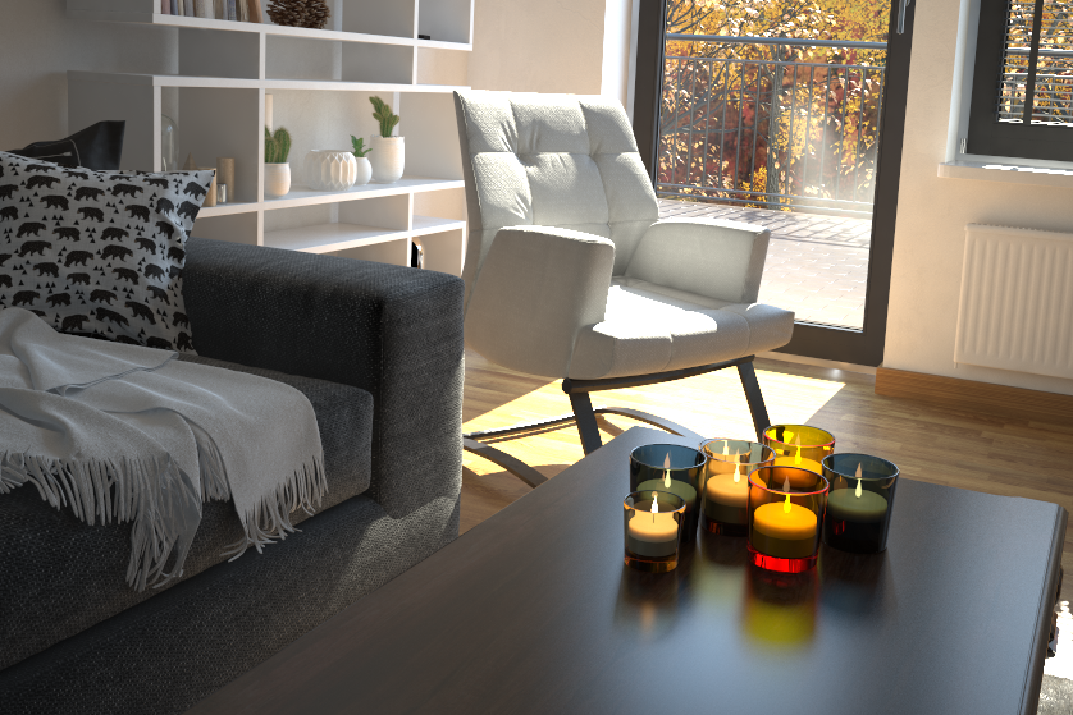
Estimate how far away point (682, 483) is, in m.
1.119
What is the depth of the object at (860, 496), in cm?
116.4
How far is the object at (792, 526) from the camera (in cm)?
111.0
